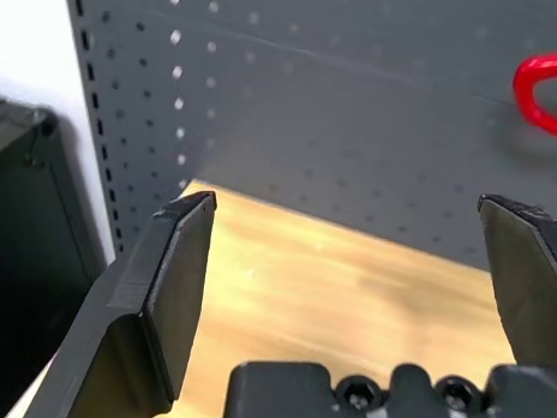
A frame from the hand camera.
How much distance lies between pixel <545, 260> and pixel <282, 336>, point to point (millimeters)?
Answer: 204 mm
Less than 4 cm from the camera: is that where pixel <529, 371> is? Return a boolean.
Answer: False
